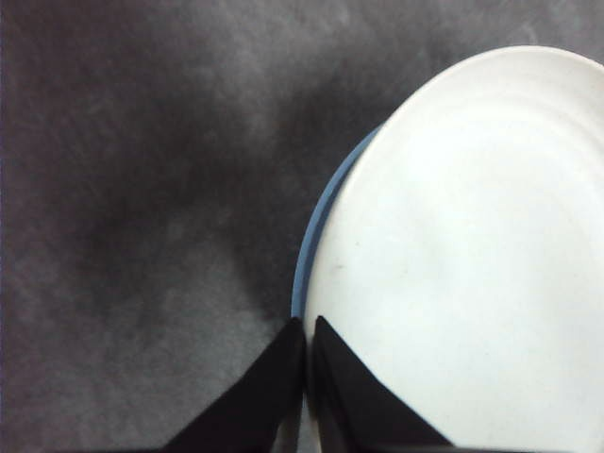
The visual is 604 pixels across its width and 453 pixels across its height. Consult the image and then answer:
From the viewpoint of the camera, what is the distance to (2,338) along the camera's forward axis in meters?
0.156

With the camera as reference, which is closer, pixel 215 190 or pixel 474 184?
pixel 474 184

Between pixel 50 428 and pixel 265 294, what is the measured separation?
0.093 meters

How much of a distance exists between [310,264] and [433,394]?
6.3 cm

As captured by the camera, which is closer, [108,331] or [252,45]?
[108,331]

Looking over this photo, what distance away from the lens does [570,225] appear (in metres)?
0.180

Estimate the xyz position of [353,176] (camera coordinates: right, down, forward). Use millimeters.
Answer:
(14, -16, 137)

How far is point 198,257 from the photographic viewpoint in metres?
0.180

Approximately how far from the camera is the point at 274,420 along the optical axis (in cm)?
7.7

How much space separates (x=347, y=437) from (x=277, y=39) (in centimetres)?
17.9

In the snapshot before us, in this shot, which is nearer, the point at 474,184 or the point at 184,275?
the point at 474,184

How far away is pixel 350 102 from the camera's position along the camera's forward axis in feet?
0.683

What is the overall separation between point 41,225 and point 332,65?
0.473ft

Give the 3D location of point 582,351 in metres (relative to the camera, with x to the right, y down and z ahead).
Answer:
(0.112, 0.051, 0.177)

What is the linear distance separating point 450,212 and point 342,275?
0.156 feet

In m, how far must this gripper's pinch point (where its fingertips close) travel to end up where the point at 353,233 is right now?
0.035

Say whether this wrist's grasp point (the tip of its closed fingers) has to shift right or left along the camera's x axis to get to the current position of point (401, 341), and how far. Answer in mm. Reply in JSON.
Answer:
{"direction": "right", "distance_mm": 30}

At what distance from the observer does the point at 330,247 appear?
0.446 feet

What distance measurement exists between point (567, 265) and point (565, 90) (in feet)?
0.231

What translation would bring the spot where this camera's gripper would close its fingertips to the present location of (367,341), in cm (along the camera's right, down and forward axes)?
(1.8, 0.7, 1.5)

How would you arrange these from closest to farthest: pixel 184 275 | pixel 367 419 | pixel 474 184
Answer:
1. pixel 367 419
2. pixel 474 184
3. pixel 184 275

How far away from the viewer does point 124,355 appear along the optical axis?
168 millimetres

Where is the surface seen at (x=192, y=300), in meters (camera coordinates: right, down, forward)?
(-0.048, 0.031, 0.178)

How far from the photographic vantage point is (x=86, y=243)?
0.169 metres

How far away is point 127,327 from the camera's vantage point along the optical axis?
0.170 m

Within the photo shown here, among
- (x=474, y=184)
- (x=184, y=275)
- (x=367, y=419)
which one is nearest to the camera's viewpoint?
(x=367, y=419)

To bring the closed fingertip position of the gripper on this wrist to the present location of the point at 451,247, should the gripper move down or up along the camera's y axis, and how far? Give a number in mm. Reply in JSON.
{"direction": "up", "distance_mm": 22}
